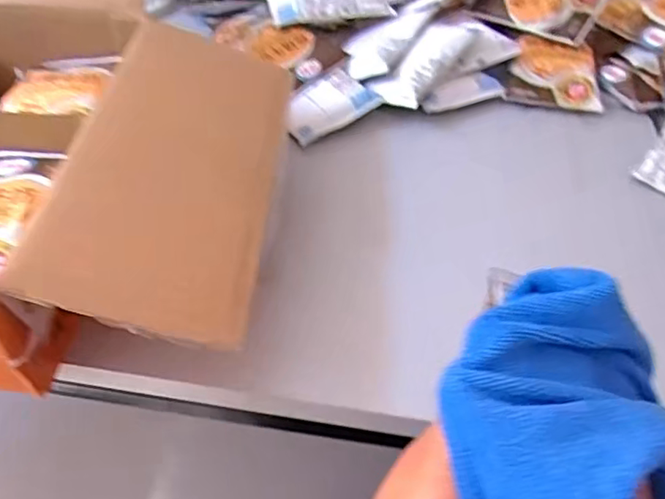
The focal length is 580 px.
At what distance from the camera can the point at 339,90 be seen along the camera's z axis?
0.58m

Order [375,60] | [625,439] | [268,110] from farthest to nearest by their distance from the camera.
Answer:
1. [375,60]
2. [268,110]
3. [625,439]

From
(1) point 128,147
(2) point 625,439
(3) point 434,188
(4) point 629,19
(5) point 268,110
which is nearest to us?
(2) point 625,439

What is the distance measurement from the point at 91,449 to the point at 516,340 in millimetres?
1281

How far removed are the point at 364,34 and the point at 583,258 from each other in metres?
0.33

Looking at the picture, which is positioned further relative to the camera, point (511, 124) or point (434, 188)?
point (511, 124)

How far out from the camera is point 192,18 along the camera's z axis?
70.5 cm

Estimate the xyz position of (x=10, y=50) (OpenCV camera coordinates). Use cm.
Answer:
(-29.9, -18.5, 52.8)

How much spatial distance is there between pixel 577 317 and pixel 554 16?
534mm

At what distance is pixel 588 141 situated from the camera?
1.928 feet

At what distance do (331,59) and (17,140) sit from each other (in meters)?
0.32

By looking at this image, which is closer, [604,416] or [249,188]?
[604,416]

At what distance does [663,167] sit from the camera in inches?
21.69

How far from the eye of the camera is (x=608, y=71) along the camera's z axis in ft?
2.15

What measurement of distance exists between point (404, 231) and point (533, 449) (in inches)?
13.15

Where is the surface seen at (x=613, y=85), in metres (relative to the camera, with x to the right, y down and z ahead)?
(0.302, -0.176, 0.636)

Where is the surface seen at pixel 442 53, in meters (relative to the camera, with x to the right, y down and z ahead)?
(0.112, -0.199, 0.594)

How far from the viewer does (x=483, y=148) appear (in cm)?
57.5

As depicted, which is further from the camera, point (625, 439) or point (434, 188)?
point (434, 188)

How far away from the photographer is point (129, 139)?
39.4cm

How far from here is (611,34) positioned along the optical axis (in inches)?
26.35

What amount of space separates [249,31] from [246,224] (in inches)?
12.87

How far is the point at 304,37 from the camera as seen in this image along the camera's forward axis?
24.29 inches
